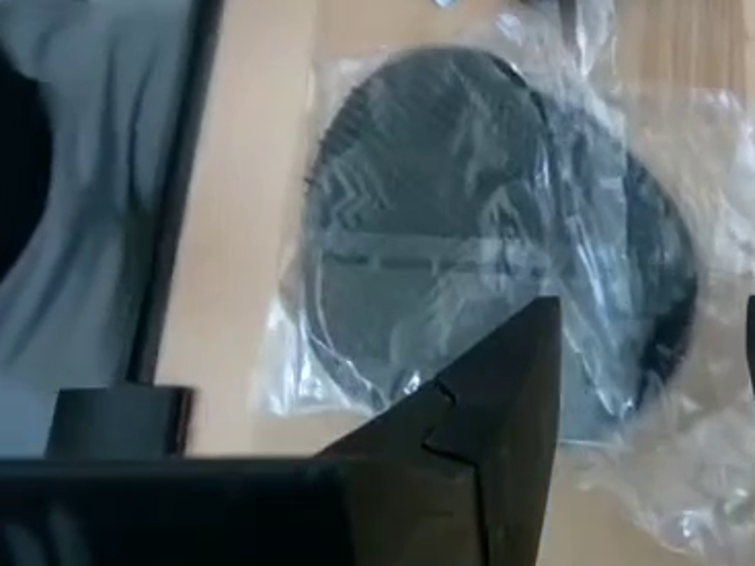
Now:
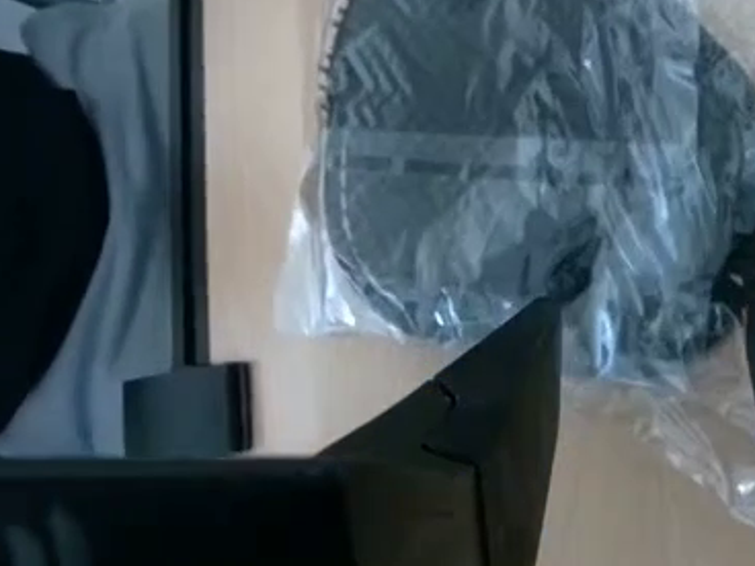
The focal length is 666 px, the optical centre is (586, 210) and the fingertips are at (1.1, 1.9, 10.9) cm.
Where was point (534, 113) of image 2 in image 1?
[495, 219]
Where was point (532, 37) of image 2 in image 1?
[494, 159]
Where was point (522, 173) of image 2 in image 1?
[484, 268]
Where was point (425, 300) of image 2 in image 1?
[393, 376]
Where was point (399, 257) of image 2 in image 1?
[373, 340]
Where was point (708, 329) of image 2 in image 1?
[639, 393]
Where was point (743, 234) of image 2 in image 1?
[664, 315]
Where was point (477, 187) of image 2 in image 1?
[445, 279]
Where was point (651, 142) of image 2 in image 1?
[590, 242]
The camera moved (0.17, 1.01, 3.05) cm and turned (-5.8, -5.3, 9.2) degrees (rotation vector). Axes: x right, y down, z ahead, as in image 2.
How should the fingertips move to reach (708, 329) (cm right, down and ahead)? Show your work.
In image 1: (639, 393)
Lens distortion: too large to triangulate
Depth ≈ 12.2 cm
Right of the camera = (x − centre x) × depth ÷ focal length = (708 − 586) × 12.2 ÷ 666 = 2.2 cm
Down from the camera = (y − centre y) × depth ÷ focal length = (329 − 210) × 12.2 ÷ 666 = 2.2 cm
Offset = (right, down, depth) − fingertips = (2.2, 2.2, 12.2) − (1.1, 1.9, 10.9) = (1.1, 0.3, 1.3) cm
Between the fingers? maybe
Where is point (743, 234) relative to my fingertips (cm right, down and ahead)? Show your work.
In image 1: (664, 315)
Lens distortion: small
With the camera's turn undone = (664, 315) rotated by (5.8, 5.3, -9.2) degrees = (737, 229)
Parallax in x = 737 − 743 = -6 px, too small to triangulate
Depth ≈ 12.0 cm
Right of the camera = (x − centre x) × depth ÷ focal length = (743 − 586) × 12.0 ÷ 666 = 2.8 cm
Down from the camera = (y − centre y) × depth ÷ focal length = (234 − 210) × 12.0 ÷ 666 = 0.4 cm
Offset = (right, down, depth) − fingertips = (2.8, 0.4, 12.0) − (1.1, 1.9, 10.9) = (1.7, -1.5, 1.1) cm
Between the fingers? no
